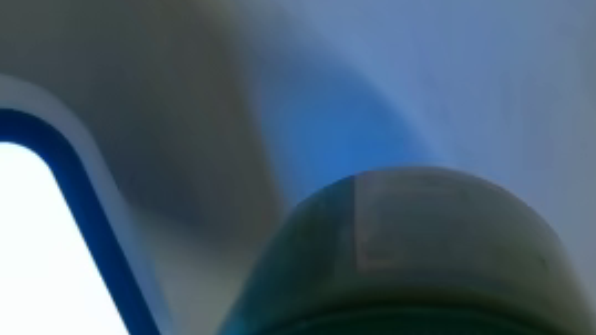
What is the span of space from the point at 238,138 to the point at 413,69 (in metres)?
0.050

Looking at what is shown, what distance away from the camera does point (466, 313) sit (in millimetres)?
77

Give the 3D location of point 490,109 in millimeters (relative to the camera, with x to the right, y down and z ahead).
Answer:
(45, -13, 164)

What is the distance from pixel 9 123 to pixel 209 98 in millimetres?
51

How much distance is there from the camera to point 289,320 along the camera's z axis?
81 mm

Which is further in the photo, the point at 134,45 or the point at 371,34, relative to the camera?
the point at 134,45

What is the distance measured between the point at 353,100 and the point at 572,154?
0.053 m

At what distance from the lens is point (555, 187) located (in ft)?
0.533

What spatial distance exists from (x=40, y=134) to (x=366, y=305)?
4.02 inches

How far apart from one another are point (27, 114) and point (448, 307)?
0.110m

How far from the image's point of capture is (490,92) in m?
0.163

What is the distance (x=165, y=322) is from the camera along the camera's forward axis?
0.574 ft

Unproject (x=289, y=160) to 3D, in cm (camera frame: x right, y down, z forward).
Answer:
(-0.2, -0.1, 18.7)

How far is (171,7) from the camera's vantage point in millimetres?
189

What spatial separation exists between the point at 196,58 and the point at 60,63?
4.0cm

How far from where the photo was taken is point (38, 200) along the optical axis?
0.159 meters

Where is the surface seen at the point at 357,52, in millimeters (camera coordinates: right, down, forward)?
(15, -27, 173)

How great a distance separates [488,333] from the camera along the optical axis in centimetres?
7.4

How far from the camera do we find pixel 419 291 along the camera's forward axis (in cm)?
8.1

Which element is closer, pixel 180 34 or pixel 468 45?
pixel 468 45
